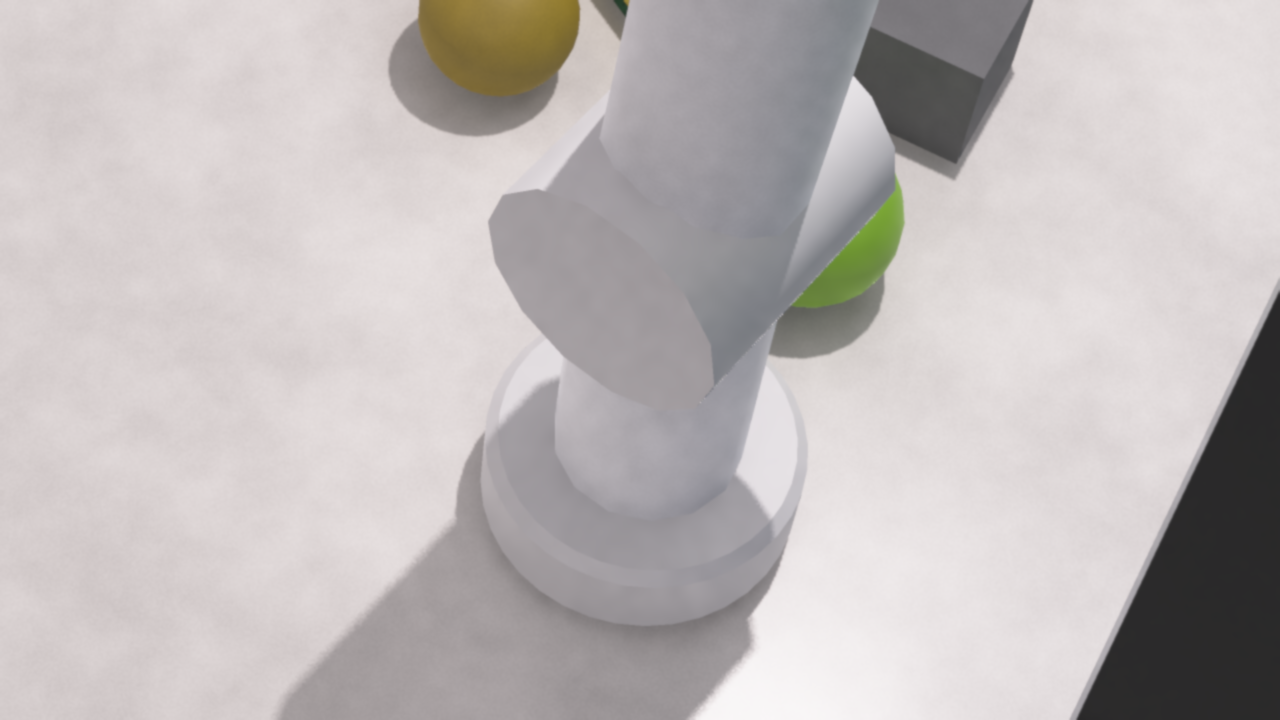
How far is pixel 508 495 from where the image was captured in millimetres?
926

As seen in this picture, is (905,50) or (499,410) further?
(905,50)

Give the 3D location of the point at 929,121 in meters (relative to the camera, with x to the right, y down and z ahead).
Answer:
(0.102, -0.084, 1.039)

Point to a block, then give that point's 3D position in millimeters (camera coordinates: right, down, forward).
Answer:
[939, 66], at (103, -101, 1013)

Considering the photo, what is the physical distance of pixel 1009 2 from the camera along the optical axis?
40.37 inches

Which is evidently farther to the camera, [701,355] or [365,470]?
[365,470]

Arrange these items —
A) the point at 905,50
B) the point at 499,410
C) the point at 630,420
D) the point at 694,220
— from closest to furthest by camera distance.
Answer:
the point at 694,220
the point at 630,420
the point at 499,410
the point at 905,50

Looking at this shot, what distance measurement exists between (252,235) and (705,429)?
20.8 centimetres

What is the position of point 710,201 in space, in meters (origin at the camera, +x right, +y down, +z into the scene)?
(0.018, -0.041, 0.771)

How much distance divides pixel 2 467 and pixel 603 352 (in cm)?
23.5

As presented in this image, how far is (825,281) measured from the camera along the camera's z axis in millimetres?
977

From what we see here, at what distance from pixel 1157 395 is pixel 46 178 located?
388 mm

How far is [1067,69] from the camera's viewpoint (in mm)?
1077

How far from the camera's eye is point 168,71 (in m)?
1.039

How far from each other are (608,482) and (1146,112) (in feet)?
0.926

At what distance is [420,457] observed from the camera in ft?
3.176

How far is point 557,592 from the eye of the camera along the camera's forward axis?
3.070ft

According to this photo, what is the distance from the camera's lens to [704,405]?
86.7 centimetres
